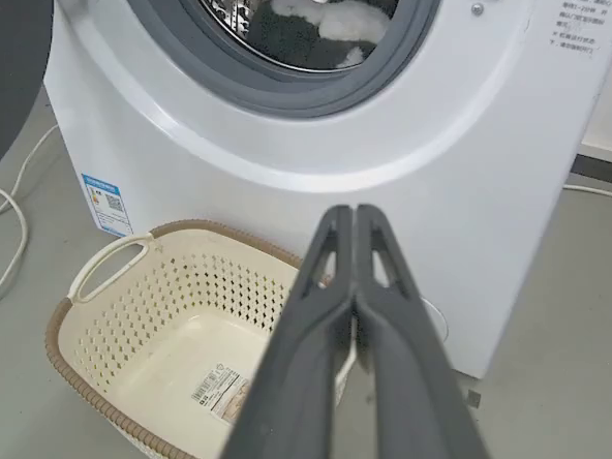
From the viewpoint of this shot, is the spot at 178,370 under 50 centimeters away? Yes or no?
no
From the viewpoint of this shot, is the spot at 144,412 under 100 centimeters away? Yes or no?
yes
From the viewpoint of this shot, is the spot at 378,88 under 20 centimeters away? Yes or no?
no
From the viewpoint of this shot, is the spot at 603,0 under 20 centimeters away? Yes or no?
no
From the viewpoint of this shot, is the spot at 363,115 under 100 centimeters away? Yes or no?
yes
